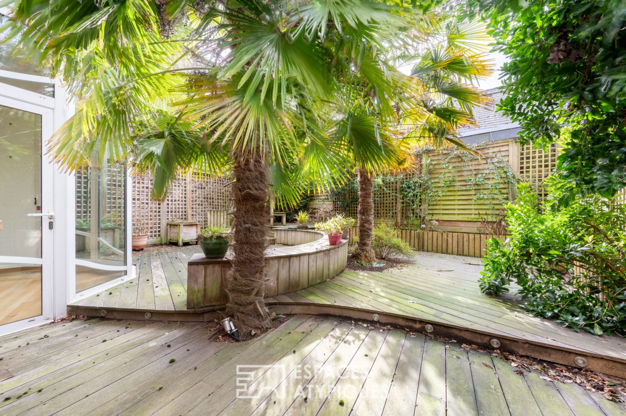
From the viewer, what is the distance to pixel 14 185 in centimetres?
237

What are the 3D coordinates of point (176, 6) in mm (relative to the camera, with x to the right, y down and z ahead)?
(-918, -1353, 1651)

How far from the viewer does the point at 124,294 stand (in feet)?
9.25

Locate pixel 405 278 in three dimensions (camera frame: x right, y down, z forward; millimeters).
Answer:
(1336, 1026, 3559)

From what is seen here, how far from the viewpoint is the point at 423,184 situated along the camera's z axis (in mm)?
6289

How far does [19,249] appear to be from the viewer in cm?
234

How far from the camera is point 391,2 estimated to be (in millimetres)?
1769

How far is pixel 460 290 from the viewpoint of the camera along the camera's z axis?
3.04 metres

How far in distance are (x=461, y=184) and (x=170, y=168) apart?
19.6 ft

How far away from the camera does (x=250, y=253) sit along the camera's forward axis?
2191 millimetres

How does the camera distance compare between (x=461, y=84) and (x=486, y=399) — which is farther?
(x=461, y=84)

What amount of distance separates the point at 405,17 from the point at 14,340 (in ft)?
12.8

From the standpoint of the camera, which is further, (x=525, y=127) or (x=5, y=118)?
(x=5, y=118)

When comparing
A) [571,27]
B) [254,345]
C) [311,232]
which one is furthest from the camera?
[311,232]

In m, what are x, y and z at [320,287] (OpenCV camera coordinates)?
(0.09, 1.01, 3.11)

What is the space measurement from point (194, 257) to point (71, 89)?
1686mm

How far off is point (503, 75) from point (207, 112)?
1.64 meters

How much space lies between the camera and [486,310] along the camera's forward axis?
7.92 ft

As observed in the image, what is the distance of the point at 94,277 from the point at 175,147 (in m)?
2.05

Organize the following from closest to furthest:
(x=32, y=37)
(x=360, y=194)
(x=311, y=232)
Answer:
(x=32, y=37), (x=360, y=194), (x=311, y=232)

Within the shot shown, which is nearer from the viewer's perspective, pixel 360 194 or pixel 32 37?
pixel 32 37

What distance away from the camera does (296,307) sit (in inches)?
105

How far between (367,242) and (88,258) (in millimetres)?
3903
